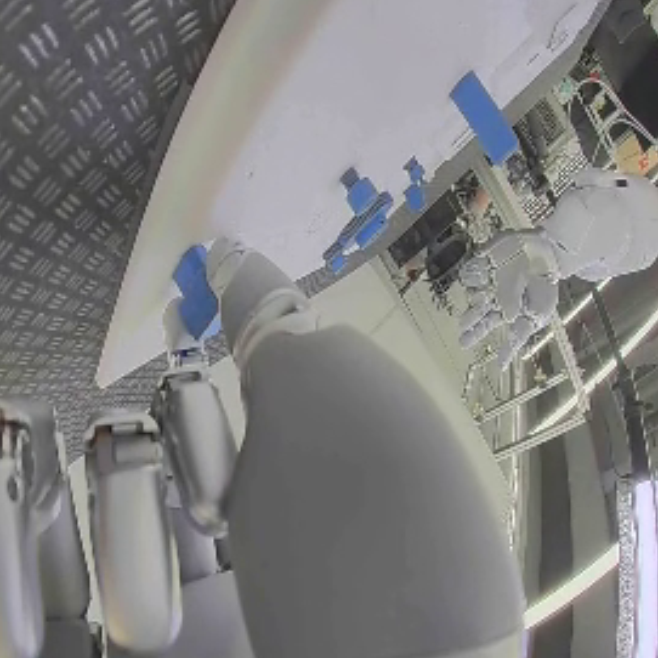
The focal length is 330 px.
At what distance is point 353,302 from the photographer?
1482 mm

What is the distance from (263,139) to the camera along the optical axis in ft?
0.26

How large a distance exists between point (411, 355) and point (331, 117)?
60.41 inches

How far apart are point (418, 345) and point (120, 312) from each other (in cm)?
159.1

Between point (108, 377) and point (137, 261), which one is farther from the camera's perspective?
point (108, 377)

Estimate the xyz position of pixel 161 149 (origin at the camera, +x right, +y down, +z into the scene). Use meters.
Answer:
(-0.045, -0.041, 0.079)

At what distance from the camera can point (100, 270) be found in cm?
9.4

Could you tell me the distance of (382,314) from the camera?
155.9 cm

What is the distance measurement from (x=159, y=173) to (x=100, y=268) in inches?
1.40

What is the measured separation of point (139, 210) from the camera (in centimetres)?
9.0

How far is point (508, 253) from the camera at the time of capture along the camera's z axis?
0.40 m

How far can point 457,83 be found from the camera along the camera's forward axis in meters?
0.14

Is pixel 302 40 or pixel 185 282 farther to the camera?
pixel 185 282

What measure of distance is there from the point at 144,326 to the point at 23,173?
10.0 centimetres

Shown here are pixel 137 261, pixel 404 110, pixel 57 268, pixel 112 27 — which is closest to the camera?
pixel 112 27

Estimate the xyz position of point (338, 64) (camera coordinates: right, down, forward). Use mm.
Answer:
(4, -53, 73)

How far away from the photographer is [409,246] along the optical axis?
2162 millimetres

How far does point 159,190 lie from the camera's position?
86 millimetres

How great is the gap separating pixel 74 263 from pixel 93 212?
0.02m

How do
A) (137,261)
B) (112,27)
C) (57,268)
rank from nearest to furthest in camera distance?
(112,27), (57,268), (137,261)

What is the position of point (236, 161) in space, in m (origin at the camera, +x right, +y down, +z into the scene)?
(-0.022, -0.035, 0.078)

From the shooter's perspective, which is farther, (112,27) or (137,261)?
(137,261)

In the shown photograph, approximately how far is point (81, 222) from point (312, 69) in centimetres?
6.8
